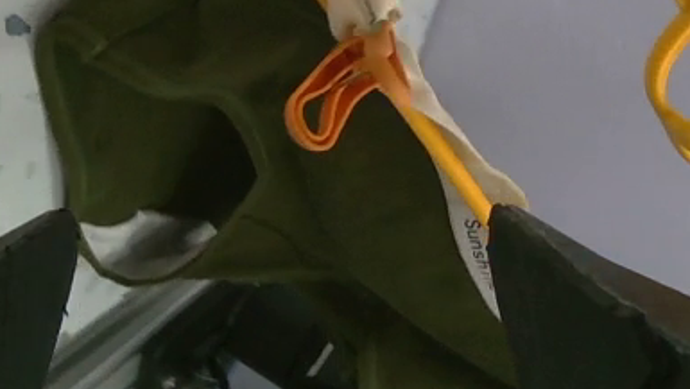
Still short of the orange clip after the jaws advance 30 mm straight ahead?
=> Yes
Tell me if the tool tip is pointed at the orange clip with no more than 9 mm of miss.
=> No
